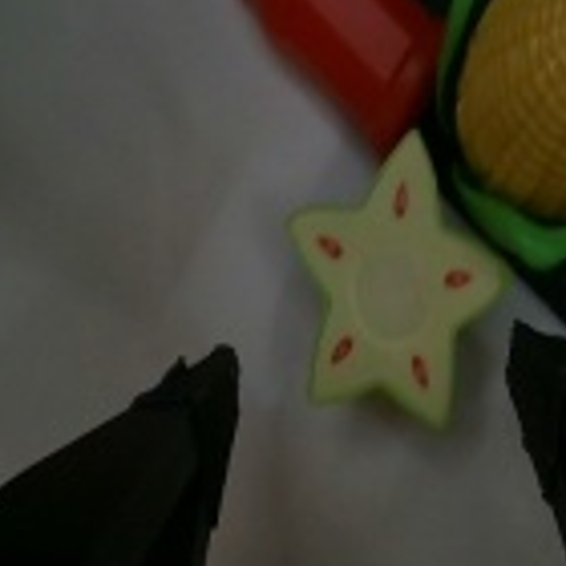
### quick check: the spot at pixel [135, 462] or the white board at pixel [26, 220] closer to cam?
spot at pixel [135, 462]

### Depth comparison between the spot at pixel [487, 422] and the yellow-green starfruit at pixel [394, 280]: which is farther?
spot at pixel [487, 422]

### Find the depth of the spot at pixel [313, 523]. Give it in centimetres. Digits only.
18.0

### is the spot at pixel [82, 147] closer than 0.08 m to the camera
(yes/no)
no

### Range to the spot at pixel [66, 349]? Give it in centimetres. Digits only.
19.2

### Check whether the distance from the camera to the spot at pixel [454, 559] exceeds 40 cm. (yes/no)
no

